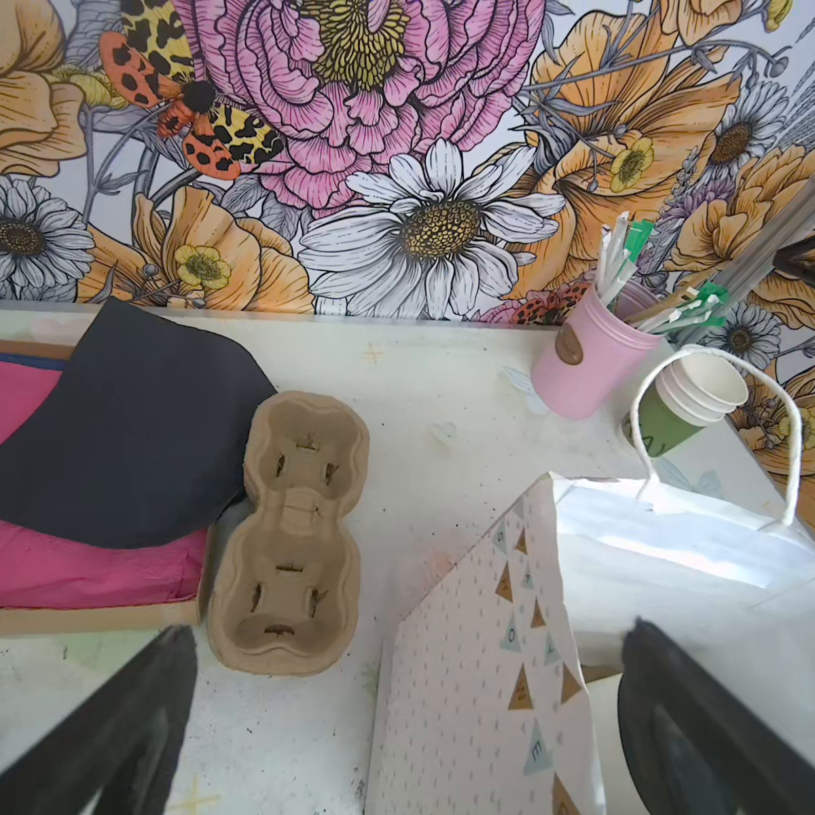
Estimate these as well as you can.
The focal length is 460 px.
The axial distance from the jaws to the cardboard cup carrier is 22 centimeters.
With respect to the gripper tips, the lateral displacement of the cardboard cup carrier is 9 centimeters to the left.
